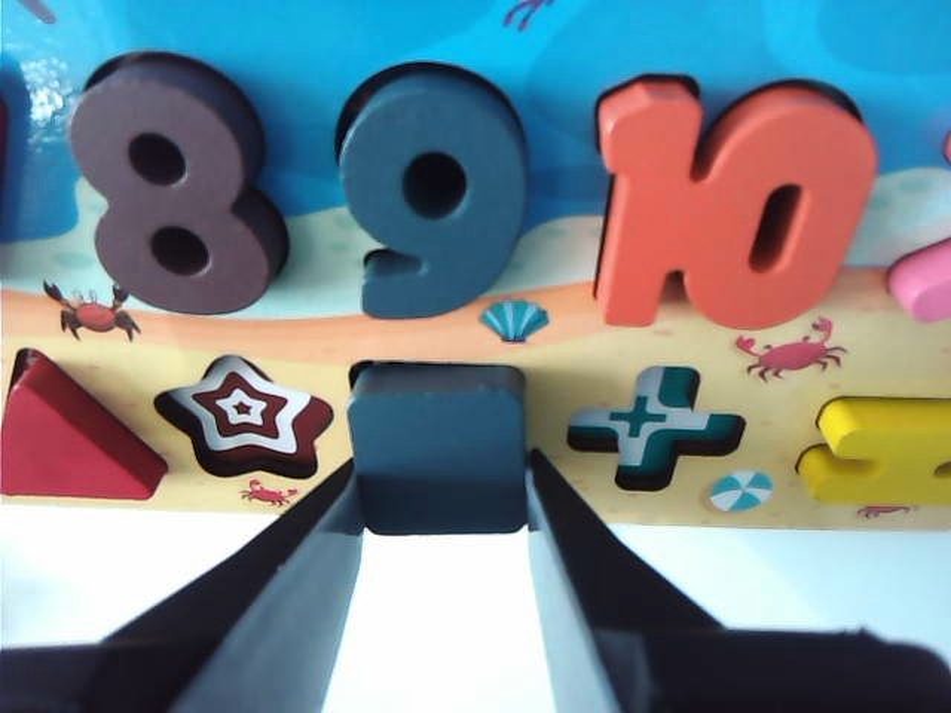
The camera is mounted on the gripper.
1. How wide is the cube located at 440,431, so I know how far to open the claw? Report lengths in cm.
3.1 centimetres.
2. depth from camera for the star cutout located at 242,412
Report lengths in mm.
139 millimetres.
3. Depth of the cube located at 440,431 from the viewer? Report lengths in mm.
119 millimetres.
